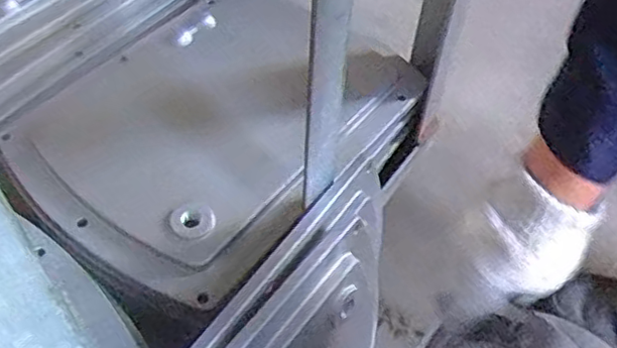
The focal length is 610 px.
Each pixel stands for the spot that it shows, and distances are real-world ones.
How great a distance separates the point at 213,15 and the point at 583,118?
0.422 metres

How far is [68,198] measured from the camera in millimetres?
525

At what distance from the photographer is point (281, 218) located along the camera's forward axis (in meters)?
0.525

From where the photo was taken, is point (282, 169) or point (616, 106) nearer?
point (616, 106)

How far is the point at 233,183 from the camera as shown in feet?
1.747

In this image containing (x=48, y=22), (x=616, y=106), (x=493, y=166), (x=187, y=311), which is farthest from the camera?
(x=493, y=166)

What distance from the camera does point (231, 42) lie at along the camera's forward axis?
0.639 m

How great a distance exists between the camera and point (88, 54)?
2.026 ft

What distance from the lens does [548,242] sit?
369 mm

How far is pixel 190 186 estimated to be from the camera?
528 millimetres

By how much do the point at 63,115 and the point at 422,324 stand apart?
451mm

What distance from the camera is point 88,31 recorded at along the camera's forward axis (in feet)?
2.015

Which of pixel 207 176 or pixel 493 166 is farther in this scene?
pixel 493 166

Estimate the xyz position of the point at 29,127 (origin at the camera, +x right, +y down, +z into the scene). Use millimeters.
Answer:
(-259, -43, 570)

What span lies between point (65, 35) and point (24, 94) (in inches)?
2.72

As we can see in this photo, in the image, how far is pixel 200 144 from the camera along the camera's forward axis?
56.0 centimetres

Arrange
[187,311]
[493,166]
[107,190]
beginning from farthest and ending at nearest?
[493,166], [107,190], [187,311]

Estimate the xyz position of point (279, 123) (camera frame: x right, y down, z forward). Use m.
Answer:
(-0.027, -0.047, 0.576)

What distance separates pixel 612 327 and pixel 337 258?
0.380 meters

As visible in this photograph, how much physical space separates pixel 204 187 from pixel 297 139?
0.098 m

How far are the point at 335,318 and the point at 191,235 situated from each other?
0.439 feet

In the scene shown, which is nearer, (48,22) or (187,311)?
(187,311)

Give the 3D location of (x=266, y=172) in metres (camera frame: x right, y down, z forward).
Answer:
(-0.037, -0.001, 0.542)
